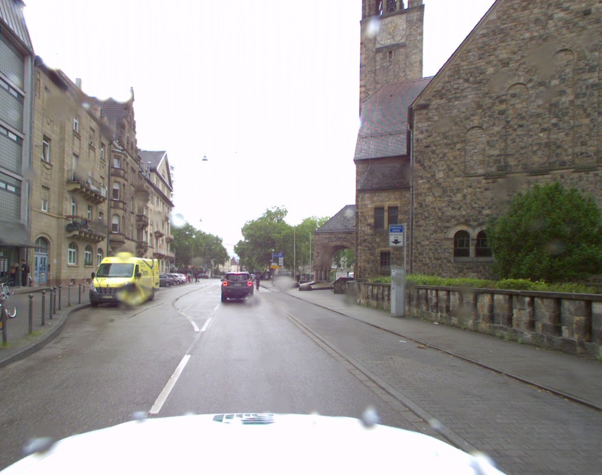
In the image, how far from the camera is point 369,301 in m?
17.6

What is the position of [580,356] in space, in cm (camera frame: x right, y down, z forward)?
(472, 209, 724)

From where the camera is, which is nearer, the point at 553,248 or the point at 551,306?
the point at 551,306

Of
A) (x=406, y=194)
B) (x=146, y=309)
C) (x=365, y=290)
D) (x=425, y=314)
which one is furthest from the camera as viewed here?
(x=406, y=194)

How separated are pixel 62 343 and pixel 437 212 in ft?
63.1

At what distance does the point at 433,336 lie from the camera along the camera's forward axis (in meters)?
9.25

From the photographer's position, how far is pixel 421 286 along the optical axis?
1290 centimetres

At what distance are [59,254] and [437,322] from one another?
26.7 m

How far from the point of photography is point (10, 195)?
69.6 feet

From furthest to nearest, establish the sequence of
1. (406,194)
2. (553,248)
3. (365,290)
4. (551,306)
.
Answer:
(406,194), (553,248), (365,290), (551,306)

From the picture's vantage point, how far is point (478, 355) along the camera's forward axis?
23.5 feet

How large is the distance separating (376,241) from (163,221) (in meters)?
53.3

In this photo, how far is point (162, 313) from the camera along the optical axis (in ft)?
44.3

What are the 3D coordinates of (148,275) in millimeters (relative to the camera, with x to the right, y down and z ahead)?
(-8609, 2089, 19618)

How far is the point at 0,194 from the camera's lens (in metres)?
20.0

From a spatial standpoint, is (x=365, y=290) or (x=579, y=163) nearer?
(x=365, y=290)

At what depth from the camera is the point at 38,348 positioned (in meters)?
6.80

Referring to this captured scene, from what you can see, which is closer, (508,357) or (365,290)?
(508,357)

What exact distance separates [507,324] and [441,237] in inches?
507

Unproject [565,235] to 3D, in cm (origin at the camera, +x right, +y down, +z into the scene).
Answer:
(1062, 6, 1765)

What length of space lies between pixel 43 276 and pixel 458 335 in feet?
79.2

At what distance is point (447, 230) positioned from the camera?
70.5ft

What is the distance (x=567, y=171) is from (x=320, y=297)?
13454mm
